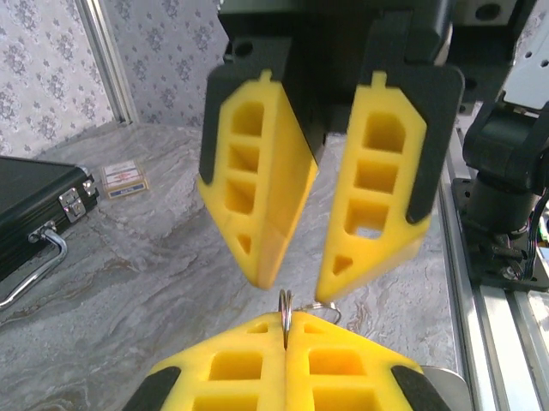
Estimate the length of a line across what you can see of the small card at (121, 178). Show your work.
Real size ≈ 6.0 cm
Edge pixels: (103, 184), (143, 173)
Size in pixels = sqrt((143 - 103)^2 + (184 - 173)^2) = 41 px
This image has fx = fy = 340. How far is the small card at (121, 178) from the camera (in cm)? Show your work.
Depth = focal length * real size / size in pixels = 340 * 6.0 / 41 = 49.8 cm
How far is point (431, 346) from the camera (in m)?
0.28
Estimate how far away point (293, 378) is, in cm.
6.0
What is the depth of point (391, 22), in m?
0.09
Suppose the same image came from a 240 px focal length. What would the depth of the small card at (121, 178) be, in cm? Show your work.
Depth = focal length * real size / size in pixels = 240 * 6.0 / 41 = 35.1 cm
